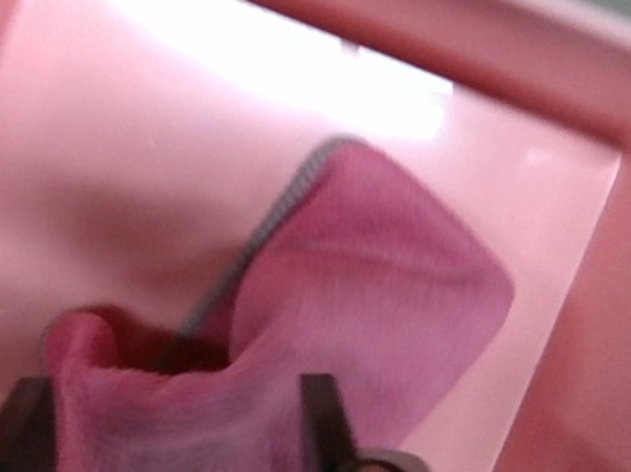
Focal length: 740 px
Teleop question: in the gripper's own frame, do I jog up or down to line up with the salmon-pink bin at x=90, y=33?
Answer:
In gripper coordinates, pointing straight at the salmon-pink bin at x=90, y=33 requires the gripper to move up.
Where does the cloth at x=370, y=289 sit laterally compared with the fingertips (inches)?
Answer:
Roughly 2.0 inches right for the cloth at x=370, y=289.
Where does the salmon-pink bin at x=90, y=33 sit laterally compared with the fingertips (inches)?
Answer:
Roughly 1.4 inches left for the salmon-pink bin at x=90, y=33.
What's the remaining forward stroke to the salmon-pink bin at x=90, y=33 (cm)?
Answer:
Approx. 10.2 centimeters.
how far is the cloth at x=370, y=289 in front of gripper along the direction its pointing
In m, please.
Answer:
The cloth at x=370, y=289: 0.044 meters.
